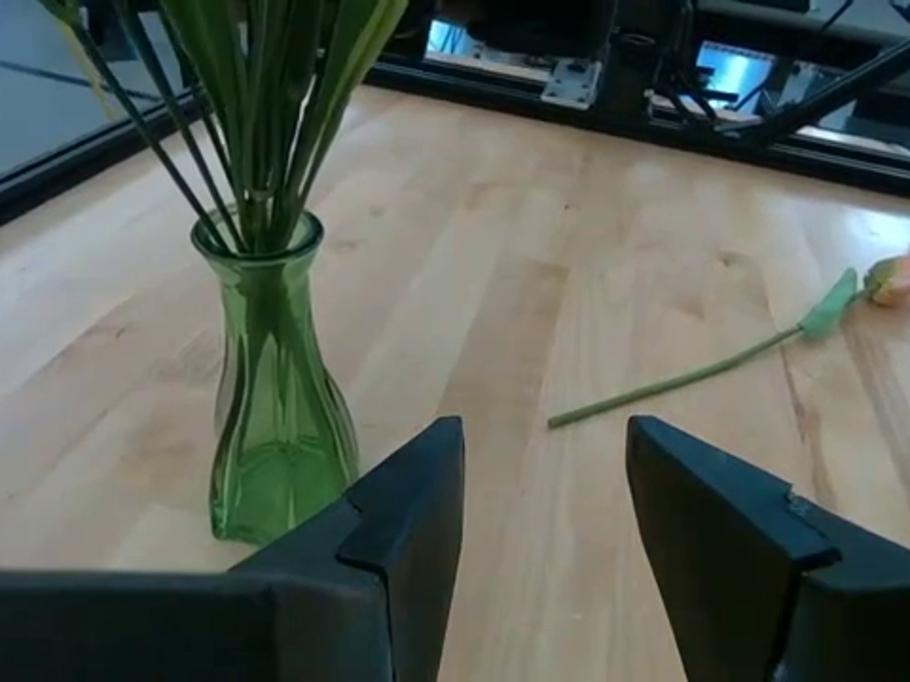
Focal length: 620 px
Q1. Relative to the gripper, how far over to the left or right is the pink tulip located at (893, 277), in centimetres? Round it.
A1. right by 28 centimetres

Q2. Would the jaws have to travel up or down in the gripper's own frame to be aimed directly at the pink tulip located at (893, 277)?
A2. down

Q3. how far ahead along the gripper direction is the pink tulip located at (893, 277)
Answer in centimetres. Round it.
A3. 33 centimetres

